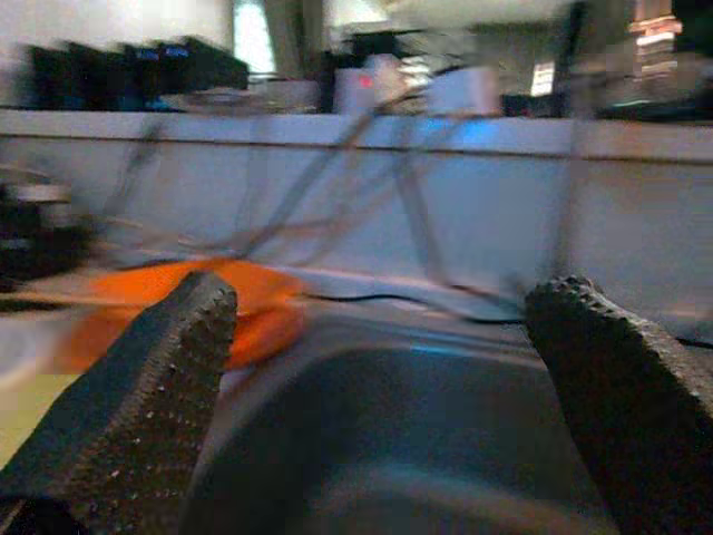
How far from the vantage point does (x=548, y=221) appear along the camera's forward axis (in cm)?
45.6

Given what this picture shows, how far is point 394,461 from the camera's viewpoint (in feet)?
1.503

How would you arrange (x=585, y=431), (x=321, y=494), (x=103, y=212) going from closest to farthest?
(x=585, y=431) < (x=321, y=494) < (x=103, y=212)

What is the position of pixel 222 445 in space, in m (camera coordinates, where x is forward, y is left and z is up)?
(0.292, 0.086, -0.120)

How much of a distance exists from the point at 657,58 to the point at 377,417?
36.8 centimetres

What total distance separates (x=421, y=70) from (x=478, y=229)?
0.206 meters

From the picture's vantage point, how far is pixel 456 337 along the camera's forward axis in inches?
18.35

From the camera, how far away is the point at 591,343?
0.080m

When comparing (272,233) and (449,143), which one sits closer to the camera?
(449,143)

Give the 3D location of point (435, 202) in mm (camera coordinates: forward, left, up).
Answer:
(489, -88, 64)

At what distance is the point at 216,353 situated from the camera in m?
0.084

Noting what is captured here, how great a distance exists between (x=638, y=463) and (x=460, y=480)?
0.427m

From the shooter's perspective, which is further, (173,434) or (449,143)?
(449,143)

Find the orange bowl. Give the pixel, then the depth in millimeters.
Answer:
(263, 317), 402 millimeters

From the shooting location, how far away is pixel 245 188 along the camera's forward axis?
22.09 inches

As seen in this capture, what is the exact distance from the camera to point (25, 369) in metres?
0.356

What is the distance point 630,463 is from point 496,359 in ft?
1.241

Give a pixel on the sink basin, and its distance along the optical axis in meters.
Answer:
[390,447], 0.457 meters

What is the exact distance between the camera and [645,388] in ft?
0.220
